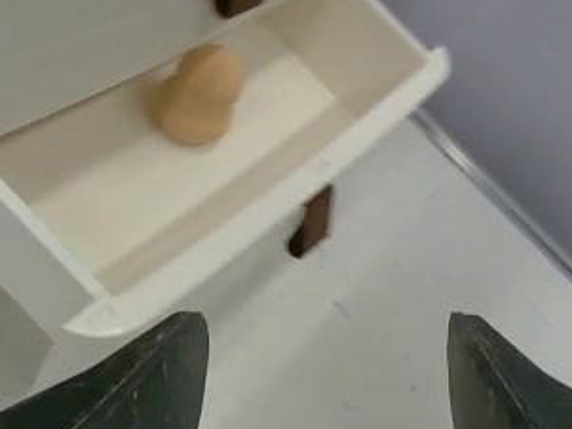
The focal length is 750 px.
- How much farther off is the point at (527, 152) than the point at (259, 274)? Give it in cm.
= 16.1
- camera distance: the point at (422, 21) less than the point at (356, 327)?
= nope
- What's the depth to the point at (139, 169)? Give it in cm.
= 37.3
